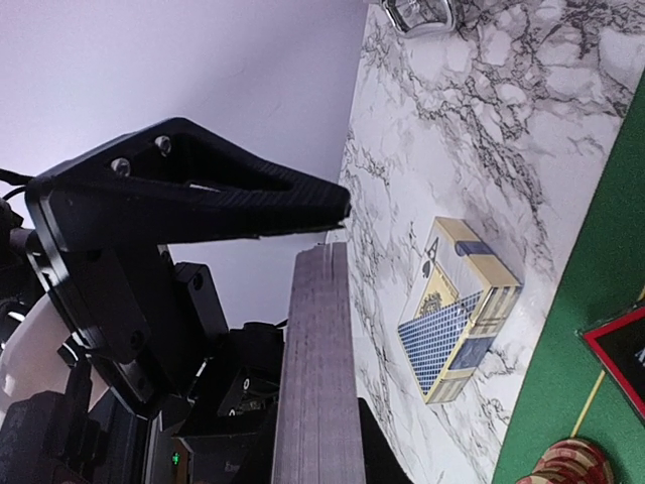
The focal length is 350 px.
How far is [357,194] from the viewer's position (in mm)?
410

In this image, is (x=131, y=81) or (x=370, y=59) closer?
(x=370, y=59)

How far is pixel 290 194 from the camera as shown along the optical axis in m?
0.086

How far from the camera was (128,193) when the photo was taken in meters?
0.073

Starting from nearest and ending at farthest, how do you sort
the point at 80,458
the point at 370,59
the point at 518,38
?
the point at 80,458 < the point at 518,38 < the point at 370,59

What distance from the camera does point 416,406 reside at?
22.8 cm

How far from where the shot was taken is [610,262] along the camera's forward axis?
9.2cm

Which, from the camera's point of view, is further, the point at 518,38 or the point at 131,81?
the point at 131,81

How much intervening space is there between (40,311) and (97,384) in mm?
39

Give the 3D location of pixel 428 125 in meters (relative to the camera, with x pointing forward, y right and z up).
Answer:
(0.237, 0.084, 0.084)

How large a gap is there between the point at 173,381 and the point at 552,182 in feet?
0.624

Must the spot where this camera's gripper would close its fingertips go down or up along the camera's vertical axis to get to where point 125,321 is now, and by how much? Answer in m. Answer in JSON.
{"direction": "up", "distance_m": 0.024}

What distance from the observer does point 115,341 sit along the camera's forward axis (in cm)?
10.1

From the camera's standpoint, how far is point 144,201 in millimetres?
74

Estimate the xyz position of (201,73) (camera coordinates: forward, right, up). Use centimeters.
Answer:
(43.5, -16.0, 23.4)

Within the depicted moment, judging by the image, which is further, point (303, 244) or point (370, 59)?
point (303, 244)

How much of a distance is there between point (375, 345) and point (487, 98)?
243 millimetres

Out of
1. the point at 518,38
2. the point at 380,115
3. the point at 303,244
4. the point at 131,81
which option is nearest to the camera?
the point at 518,38

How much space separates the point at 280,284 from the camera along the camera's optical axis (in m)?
0.657

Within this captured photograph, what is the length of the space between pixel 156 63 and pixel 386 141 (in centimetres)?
34.5

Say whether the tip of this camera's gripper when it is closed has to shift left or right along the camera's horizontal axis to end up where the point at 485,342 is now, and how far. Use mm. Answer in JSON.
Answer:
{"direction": "right", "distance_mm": 85}

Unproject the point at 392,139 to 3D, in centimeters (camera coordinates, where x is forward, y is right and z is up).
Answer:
(30.6, 7.2, 9.2)

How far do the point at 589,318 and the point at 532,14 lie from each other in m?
0.141

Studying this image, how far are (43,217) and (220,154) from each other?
0.057 m

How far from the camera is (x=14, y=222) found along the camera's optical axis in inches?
6.45

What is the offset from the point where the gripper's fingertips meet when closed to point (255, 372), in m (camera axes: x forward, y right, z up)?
(0.068, -0.030, -0.014)

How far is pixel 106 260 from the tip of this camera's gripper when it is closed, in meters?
0.081
